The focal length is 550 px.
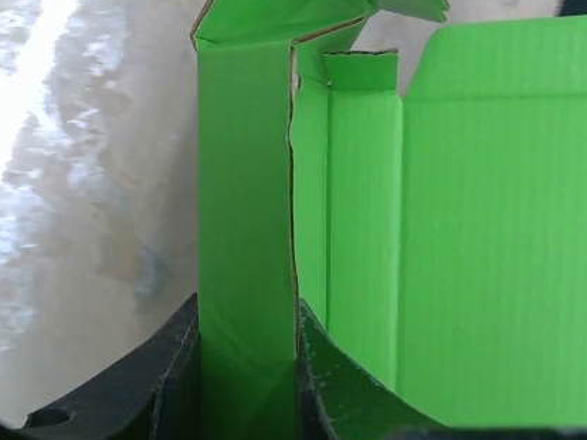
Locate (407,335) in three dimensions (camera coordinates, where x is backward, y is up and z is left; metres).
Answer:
(-0.175, -0.036, -0.036)

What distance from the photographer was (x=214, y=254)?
0.348ft

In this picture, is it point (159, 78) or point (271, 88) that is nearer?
point (271, 88)

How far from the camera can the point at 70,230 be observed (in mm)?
188

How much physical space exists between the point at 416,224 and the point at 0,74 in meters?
0.143

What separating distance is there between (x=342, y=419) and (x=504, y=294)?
110 millimetres

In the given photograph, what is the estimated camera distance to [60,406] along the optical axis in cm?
7.6

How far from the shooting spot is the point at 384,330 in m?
0.176

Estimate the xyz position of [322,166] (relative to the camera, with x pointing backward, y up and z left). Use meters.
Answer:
(-0.175, 0.017, -0.009)

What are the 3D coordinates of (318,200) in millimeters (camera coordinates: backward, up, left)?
(-172, 6, -8)

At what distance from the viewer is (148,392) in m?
0.082

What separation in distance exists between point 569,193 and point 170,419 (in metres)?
0.128

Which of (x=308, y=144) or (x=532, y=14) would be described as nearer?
(x=308, y=144)

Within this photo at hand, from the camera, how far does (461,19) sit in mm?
249

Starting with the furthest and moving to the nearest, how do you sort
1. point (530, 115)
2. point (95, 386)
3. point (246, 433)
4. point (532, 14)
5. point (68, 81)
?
point (532, 14) > point (68, 81) > point (530, 115) > point (246, 433) > point (95, 386)

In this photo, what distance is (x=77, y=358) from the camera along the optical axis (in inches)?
7.48

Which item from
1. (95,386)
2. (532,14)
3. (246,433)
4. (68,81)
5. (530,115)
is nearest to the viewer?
(95,386)

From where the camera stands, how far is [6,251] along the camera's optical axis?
181 millimetres

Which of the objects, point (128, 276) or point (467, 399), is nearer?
point (467, 399)

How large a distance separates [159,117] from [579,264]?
14.5 centimetres

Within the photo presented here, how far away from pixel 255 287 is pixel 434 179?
0.086 meters

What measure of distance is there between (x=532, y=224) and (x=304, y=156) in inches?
2.74

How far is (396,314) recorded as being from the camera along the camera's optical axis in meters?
0.175
